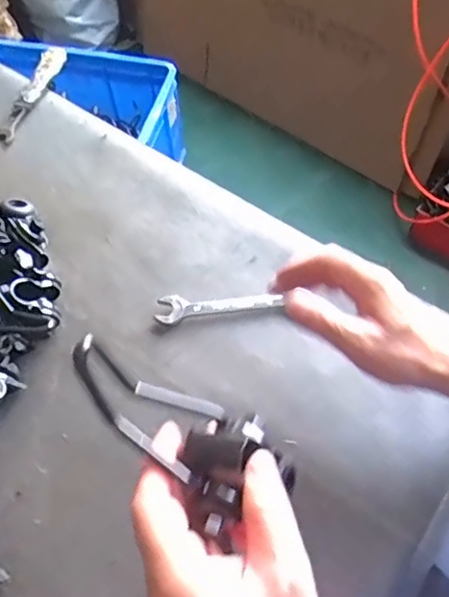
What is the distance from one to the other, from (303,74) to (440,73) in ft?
1.448

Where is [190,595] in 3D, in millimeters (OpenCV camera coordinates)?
(-14, 131, 240)

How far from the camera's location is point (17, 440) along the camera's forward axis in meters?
0.472

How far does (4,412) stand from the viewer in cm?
48.3

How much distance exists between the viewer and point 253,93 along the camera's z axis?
181.0 centimetres

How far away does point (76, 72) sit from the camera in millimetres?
1588

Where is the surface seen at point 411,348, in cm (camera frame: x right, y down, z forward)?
(12.6, 3.4, 34.8)

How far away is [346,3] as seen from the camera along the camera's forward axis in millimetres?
1294

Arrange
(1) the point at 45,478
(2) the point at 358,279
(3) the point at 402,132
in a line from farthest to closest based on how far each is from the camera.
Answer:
1. (3) the point at 402,132
2. (1) the point at 45,478
3. (2) the point at 358,279

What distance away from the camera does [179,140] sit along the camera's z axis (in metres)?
1.608

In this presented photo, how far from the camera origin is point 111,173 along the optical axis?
2.097 feet

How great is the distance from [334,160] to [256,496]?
5.131ft

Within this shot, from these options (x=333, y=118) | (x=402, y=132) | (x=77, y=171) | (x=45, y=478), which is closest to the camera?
(x=45, y=478)

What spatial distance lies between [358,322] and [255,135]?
1.529 m

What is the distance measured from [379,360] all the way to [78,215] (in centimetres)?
38.4

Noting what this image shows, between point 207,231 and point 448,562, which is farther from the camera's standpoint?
point 207,231

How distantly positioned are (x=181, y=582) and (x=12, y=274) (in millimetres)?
387

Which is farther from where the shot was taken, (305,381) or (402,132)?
(402,132)

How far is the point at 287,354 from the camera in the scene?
0.480 meters

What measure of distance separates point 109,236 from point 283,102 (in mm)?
1318

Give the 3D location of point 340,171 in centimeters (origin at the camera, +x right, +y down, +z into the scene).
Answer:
(37.3, -40.3, 166.9)

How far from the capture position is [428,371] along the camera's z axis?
35.0 cm
